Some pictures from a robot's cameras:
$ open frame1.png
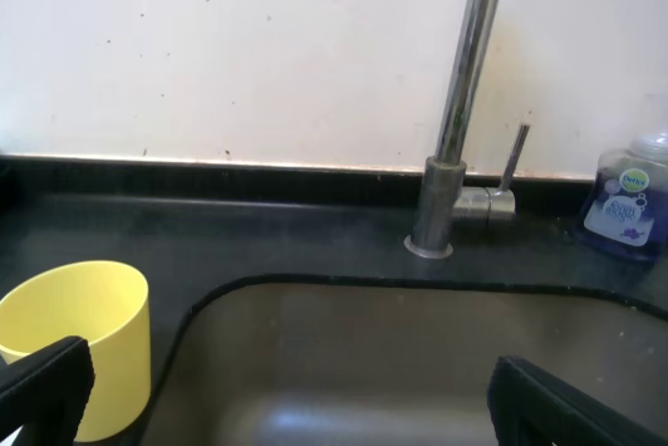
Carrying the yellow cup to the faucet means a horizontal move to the right in the frame.
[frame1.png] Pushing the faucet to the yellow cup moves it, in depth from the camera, closer
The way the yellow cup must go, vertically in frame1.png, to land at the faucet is up.
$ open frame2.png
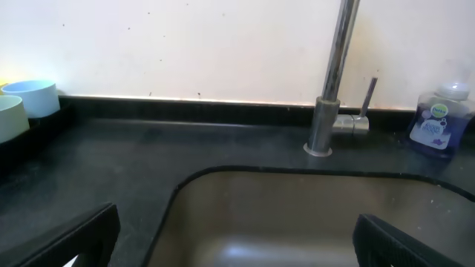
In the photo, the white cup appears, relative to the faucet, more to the left.
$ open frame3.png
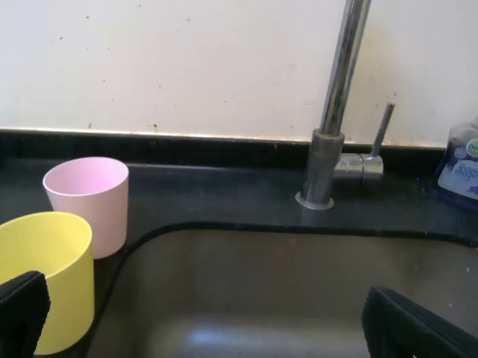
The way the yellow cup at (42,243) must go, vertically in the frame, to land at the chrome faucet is up.
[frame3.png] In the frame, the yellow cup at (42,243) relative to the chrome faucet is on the left.
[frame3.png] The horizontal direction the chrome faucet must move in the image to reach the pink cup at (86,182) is left.
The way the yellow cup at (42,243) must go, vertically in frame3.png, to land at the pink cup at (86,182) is up.
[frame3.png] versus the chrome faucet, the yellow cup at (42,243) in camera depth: closer
